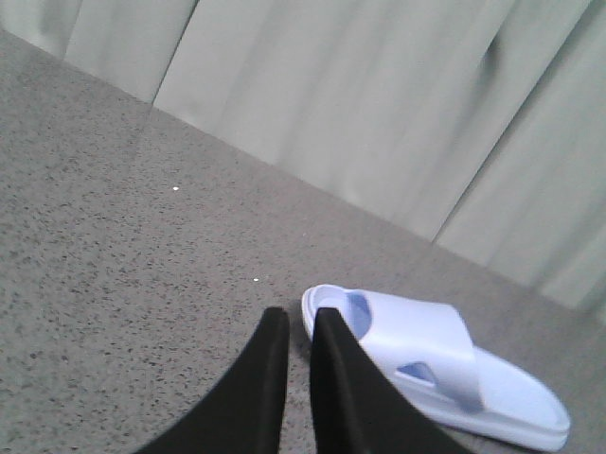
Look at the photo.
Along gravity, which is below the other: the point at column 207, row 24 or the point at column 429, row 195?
point at column 429, row 195
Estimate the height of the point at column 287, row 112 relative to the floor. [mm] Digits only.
72
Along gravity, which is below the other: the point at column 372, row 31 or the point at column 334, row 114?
point at column 334, row 114
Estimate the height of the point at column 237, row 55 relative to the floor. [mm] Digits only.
108
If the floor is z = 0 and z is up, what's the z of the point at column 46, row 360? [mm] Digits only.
0
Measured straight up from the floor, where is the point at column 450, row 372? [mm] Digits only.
45
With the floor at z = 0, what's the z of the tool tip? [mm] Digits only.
144
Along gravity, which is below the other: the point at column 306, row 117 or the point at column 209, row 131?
point at column 209, row 131
